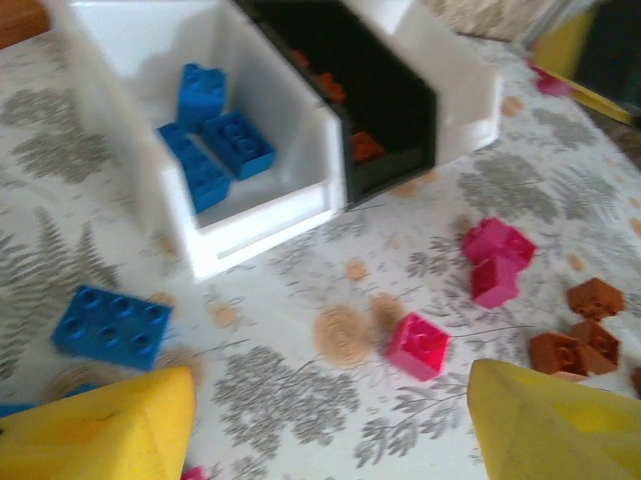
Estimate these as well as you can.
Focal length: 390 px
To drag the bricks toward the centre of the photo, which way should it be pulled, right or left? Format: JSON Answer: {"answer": "right"}
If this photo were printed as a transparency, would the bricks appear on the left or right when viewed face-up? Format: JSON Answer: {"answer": "left"}
